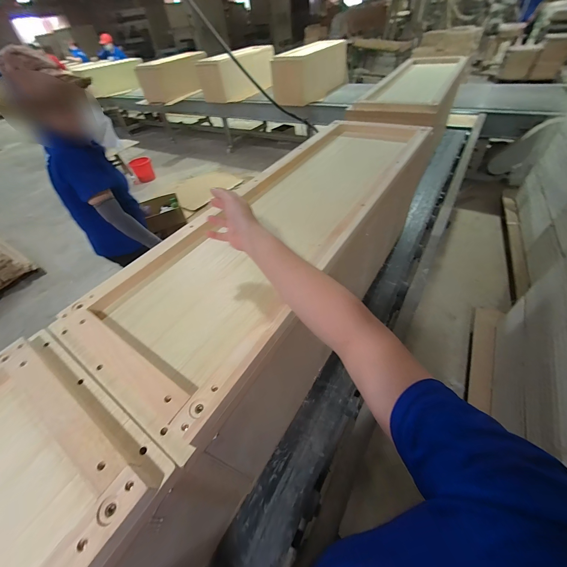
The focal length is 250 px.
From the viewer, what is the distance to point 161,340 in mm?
433

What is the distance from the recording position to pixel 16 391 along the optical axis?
1.269 ft

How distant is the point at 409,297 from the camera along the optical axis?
945 millimetres

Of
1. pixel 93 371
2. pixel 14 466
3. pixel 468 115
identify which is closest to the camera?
pixel 14 466

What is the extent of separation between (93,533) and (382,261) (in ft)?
3.377

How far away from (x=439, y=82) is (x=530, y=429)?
4.900 ft

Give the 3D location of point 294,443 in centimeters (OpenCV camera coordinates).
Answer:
(2.9, 41.5, 65.6)

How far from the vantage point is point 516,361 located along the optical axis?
1.124 meters

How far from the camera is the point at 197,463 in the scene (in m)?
0.334

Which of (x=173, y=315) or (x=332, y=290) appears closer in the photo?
(x=332, y=290)

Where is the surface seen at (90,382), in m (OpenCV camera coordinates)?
(-0.303, 0.155, 0.397)

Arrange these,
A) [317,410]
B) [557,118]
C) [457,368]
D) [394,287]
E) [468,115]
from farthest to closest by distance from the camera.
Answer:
1. [468,115]
2. [557,118]
3. [457,368]
4. [394,287]
5. [317,410]

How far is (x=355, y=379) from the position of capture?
311 millimetres

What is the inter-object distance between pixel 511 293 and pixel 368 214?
175.4 cm

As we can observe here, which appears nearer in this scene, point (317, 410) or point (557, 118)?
point (317, 410)

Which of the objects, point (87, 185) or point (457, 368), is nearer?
point (87, 185)

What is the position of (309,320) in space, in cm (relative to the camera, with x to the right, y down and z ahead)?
(3.8, 5.3, 36.5)

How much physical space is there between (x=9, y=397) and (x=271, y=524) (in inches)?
21.62

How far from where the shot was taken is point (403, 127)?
924 millimetres

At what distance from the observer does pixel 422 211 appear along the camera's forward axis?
1270mm

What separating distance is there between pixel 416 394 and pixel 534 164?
2465 millimetres

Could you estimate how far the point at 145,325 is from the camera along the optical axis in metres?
0.466

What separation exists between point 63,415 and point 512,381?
149.0cm
